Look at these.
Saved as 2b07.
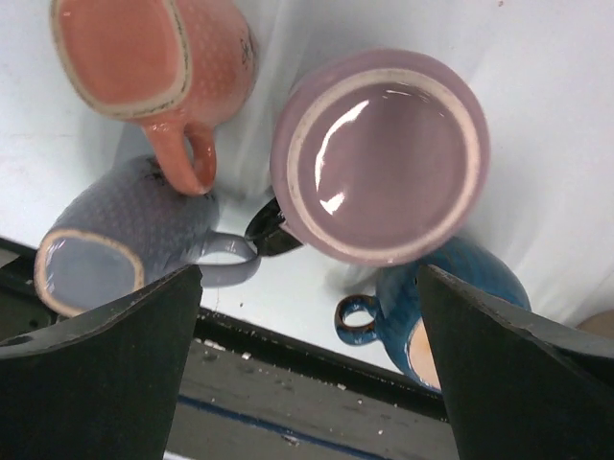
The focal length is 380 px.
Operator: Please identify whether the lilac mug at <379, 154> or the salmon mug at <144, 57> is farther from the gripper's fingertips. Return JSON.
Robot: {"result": "salmon mug"}
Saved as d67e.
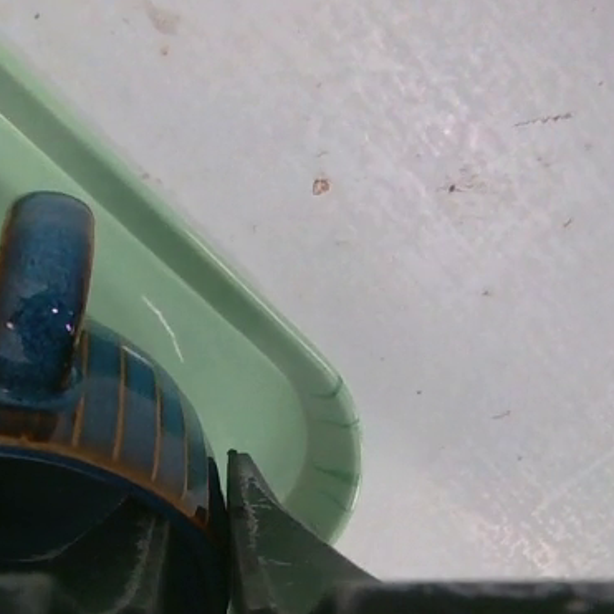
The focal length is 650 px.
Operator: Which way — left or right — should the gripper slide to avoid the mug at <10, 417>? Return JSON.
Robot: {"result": "right"}
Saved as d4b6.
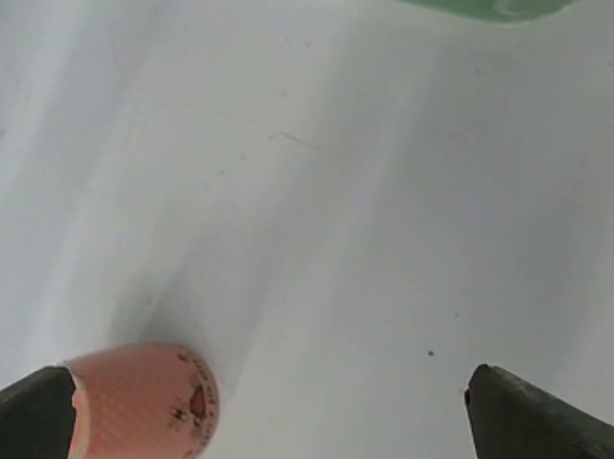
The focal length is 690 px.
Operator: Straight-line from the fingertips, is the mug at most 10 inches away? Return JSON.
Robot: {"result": true}
